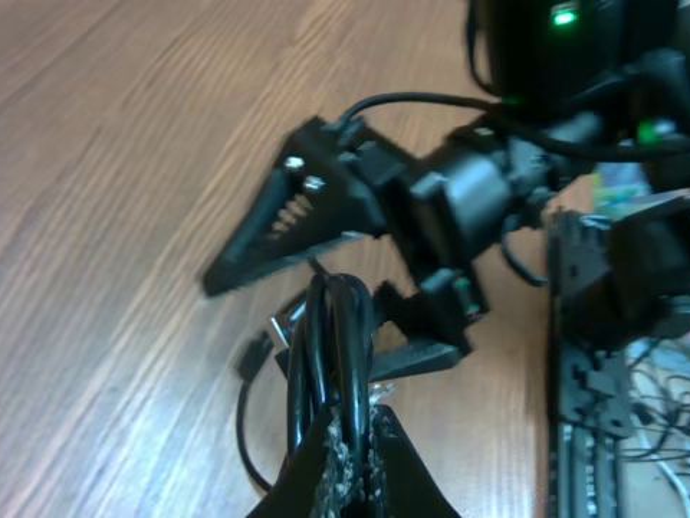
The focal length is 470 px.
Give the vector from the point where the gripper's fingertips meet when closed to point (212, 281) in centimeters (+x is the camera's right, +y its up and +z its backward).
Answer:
(-5.8, 2.5, -10.1)

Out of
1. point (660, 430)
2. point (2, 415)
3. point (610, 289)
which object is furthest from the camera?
point (660, 430)

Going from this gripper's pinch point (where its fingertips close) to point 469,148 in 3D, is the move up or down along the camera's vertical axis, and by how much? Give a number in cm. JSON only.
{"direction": "up", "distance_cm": 8.4}

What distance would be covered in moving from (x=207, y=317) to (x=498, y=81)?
29.0cm

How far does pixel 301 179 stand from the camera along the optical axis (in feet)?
0.663

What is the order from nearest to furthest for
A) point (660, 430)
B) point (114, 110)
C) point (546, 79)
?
point (546, 79)
point (114, 110)
point (660, 430)

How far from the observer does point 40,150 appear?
441 millimetres

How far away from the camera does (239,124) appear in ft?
1.674

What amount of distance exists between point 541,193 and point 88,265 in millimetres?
353

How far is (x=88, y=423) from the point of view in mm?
333

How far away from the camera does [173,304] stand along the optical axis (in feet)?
1.283

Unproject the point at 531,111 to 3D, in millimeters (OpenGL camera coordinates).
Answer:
(84, 67, -207)

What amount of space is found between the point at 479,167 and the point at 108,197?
0.353m

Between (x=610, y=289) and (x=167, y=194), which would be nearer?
(x=610, y=289)

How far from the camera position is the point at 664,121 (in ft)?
0.641

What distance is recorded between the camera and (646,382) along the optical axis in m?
1.464

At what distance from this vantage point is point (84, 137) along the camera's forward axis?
458 mm

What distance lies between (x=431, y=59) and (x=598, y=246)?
344 mm

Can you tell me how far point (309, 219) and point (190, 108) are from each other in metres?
0.389

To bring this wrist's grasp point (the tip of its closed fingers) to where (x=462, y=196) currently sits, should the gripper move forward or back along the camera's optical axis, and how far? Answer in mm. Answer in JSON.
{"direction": "forward", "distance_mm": 110}

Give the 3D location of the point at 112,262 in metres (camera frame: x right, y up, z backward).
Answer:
(-0.194, -0.003, -0.399)

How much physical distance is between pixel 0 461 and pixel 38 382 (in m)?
0.053

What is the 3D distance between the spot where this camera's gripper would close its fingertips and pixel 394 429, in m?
0.018

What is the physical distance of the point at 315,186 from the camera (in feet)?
0.612

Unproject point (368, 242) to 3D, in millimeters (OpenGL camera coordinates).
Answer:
(24, 16, -465)

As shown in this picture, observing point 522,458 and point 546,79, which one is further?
point 522,458

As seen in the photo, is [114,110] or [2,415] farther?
[114,110]
